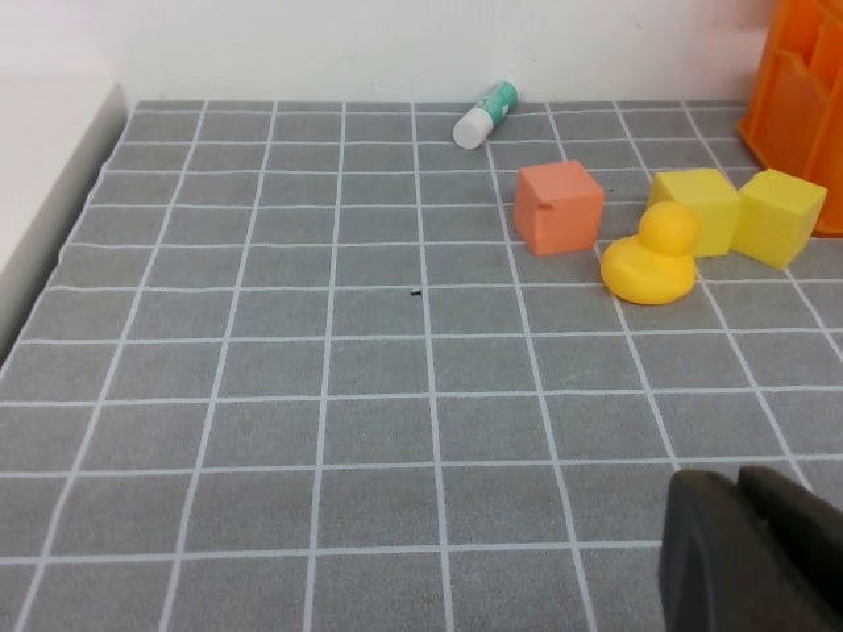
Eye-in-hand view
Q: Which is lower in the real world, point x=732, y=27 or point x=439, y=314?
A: Point x=439, y=314 is lower.
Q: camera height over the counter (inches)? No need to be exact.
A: It's 10 inches up.
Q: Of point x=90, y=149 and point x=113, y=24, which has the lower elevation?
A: Point x=90, y=149 is lower.
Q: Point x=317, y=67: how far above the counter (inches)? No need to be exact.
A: Its height is 1 inch.
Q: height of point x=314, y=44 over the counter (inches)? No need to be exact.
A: It's 2 inches up.
